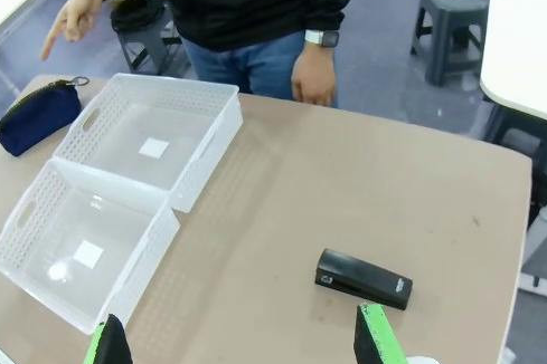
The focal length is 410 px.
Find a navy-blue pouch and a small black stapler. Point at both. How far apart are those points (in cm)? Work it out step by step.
Navy-blue pouch: pixel (50, 106), depth ≈ 74.6 cm
Small black stapler: pixel (341, 271), depth ≈ 45.7 cm
Offset in the image plane ≈ 63.7 cm
Depth offset = 74.6 − 45.7 = 28.9 cm
Total distance = √(offset in the image plane² + depth offset²) = √(63.7² + 28.9²) = 69.9 cm
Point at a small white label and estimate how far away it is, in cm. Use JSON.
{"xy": [152, 147], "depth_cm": 68.2}
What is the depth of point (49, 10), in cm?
317.2
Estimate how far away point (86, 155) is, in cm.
68.7
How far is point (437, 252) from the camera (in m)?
0.496
